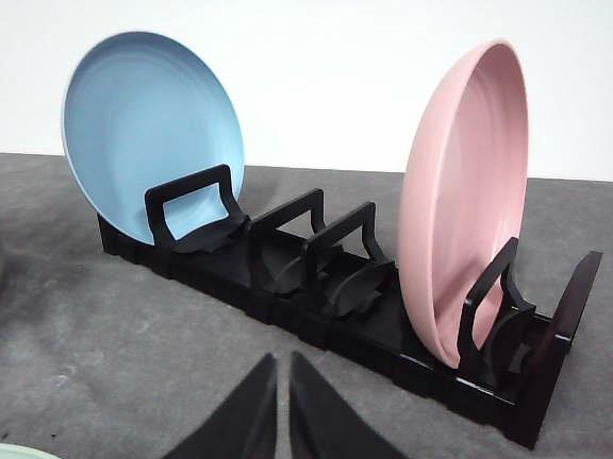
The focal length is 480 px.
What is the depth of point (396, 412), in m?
0.298
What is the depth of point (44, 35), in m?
0.698
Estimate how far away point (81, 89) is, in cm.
40.3
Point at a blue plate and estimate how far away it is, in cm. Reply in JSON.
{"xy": [150, 119], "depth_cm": 46.6}
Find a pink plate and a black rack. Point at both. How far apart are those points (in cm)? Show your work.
Pink plate: at (465, 177), depth ≈ 35.0 cm
Black rack: at (337, 298), depth ≈ 36.0 cm
Difference across the image ≈ 12.7 cm
Depth difference = 36.0 − 35.0 = 1.0 cm
Distance = √(difference across the image² + depth difference²) = √(12.7² + 1.0²) = 12.7 cm
